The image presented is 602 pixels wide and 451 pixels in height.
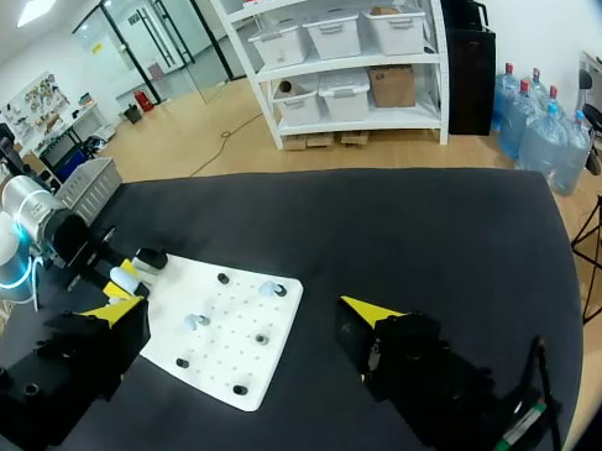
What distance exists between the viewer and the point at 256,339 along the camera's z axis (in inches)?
10.19

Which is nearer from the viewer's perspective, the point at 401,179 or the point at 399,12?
the point at 401,179

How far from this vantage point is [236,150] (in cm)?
195.5

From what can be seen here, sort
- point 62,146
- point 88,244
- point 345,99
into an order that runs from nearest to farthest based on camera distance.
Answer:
point 88,244
point 345,99
point 62,146

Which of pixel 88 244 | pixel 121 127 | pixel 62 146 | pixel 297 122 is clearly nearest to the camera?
pixel 88 244

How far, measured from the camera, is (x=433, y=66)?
49.80 inches

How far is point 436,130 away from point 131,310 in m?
1.87

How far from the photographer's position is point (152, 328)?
0.967ft

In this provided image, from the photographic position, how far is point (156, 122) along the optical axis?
2.93 m

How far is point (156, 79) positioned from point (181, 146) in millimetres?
2048

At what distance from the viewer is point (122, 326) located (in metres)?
0.07

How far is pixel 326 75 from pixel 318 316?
1.56 metres

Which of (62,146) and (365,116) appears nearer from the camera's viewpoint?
(365,116)

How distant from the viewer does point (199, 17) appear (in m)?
2.36

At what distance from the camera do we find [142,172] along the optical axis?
2.16 m

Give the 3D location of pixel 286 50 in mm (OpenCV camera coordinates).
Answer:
(-41, -972, 1221)

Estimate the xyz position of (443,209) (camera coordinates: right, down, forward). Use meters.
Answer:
(0.192, -0.018, 0.313)

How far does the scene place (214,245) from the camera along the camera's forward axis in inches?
14.67

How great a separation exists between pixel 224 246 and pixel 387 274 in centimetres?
22.7

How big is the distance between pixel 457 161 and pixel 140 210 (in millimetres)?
1576

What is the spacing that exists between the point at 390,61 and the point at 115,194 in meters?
1.36

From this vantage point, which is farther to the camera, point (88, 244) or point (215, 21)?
point (215, 21)

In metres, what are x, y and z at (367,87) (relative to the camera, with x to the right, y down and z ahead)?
(0.411, -0.770, 1.311)
